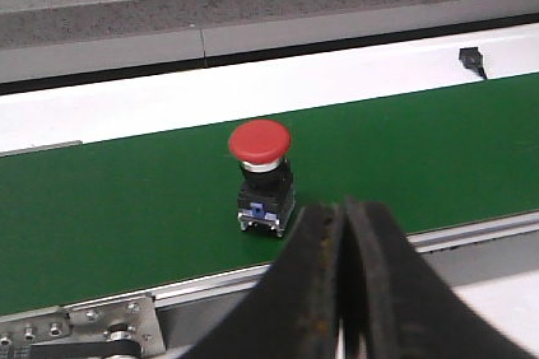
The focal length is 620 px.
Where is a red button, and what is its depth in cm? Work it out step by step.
Pixel: (260, 141)
Opposite edges: (228, 141), (289, 141)
Span in the image = 289 - 228 = 61 px
Actual span ≈ 3.7 cm
Depth = focal length × actual span / span in the image = 620 × 3.7 / 61 = 37.6 cm
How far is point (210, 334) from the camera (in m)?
0.073
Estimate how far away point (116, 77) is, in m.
0.682
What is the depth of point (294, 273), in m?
0.089
